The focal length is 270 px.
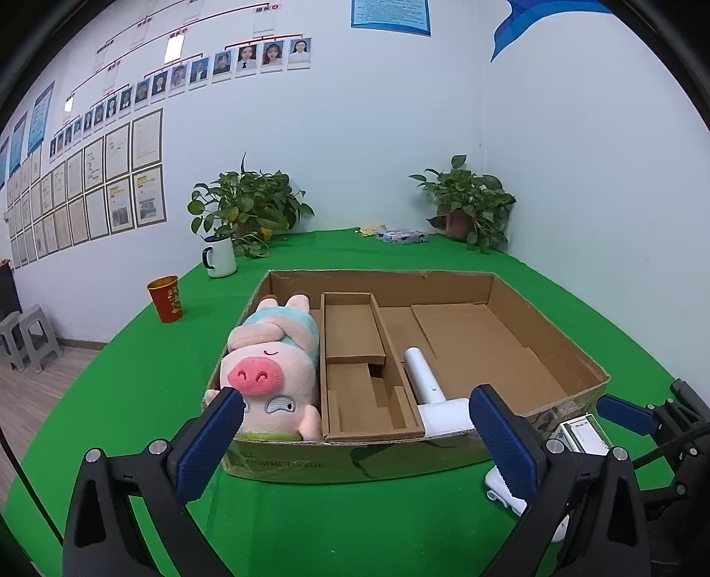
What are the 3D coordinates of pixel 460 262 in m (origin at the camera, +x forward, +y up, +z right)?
(0.848, 0.146, 0.352)

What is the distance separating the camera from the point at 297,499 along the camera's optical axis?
0.20m

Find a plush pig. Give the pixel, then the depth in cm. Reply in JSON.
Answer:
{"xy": [270, 368], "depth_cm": 20.2}

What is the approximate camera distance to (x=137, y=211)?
112.2 cm

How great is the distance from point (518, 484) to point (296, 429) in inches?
7.09

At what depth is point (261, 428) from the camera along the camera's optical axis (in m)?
0.19

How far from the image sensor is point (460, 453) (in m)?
0.20

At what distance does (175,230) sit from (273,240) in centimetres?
63.1

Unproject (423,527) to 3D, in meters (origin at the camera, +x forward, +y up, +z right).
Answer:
(0.170, -0.187, 0.059)

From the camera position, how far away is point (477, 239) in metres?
0.99

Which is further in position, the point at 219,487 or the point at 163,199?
the point at 163,199

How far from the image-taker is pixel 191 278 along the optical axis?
712mm

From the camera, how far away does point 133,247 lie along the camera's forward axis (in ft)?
3.95

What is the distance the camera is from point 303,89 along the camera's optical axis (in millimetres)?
949

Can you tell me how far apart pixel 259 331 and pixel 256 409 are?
0.258ft

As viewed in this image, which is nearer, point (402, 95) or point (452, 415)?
point (452, 415)

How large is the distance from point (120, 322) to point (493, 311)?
211.1 centimetres
